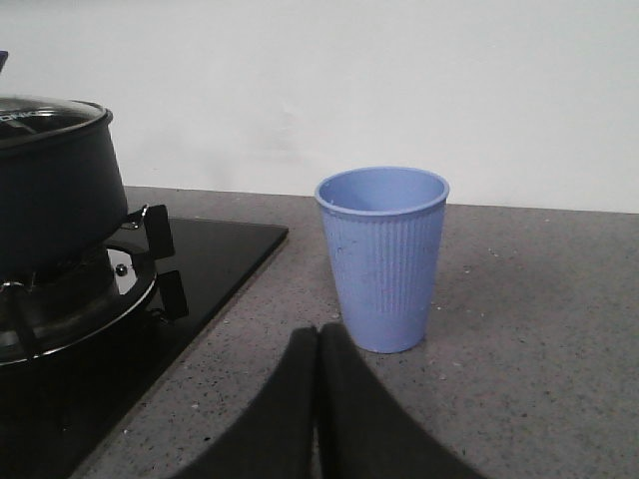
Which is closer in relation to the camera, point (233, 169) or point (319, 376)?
point (319, 376)

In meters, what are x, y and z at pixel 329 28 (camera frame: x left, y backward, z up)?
(-0.007, -0.507, 0.207)

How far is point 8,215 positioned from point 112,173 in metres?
0.08

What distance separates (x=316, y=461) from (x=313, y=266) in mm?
257

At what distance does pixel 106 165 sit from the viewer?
1.179ft

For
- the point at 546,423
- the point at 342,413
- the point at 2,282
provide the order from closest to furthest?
the point at 342,413 < the point at 546,423 < the point at 2,282

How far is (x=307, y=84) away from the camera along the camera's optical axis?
0.54 metres

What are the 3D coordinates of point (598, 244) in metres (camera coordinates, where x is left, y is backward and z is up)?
(-0.243, -0.436, -0.014)

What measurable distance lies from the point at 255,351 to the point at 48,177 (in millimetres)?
175

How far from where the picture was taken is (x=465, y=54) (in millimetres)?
477

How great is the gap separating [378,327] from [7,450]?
0.712 feet

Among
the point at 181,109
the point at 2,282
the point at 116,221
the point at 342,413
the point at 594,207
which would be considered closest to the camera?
the point at 342,413

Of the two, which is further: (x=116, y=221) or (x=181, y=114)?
(x=181, y=114)

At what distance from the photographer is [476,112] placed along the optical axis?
49.6 centimetres

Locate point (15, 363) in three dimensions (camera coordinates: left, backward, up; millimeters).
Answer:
(202, -324, -88)

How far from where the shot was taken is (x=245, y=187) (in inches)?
24.55

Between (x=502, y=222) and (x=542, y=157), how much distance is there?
0.253 ft

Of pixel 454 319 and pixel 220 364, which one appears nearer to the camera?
pixel 220 364

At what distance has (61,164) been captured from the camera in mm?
319

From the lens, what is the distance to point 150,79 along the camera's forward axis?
59.9cm

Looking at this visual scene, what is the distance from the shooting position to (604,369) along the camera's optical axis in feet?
0.97

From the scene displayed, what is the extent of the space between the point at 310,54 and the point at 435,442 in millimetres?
510

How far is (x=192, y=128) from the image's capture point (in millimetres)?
609
